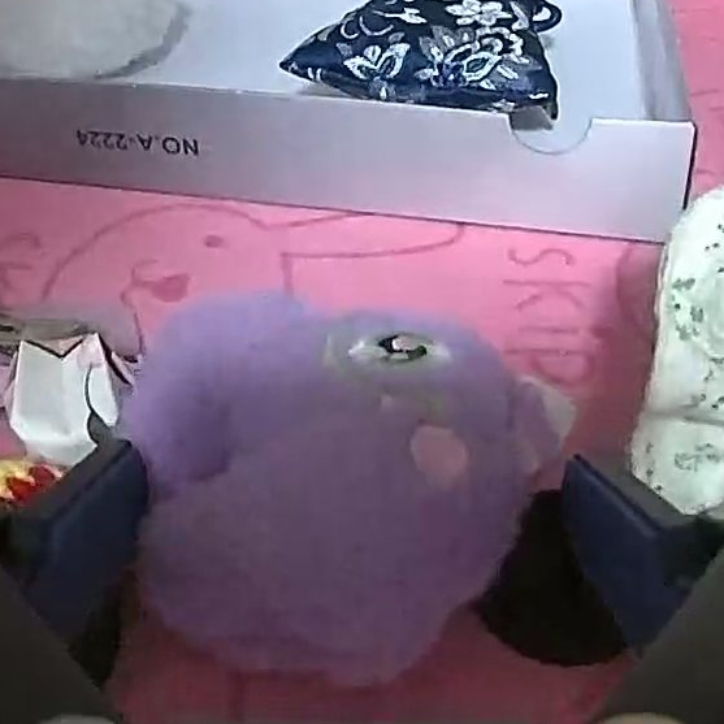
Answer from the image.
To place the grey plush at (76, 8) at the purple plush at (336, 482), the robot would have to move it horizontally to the right in the image.
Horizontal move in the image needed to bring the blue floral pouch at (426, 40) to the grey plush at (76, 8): left.
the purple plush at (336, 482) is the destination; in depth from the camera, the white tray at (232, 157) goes closer
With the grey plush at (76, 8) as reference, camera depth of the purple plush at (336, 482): closer.
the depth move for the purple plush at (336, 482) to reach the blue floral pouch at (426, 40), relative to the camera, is farther
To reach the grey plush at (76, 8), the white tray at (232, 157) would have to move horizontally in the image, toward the left.
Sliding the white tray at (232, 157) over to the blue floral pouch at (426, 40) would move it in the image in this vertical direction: up.
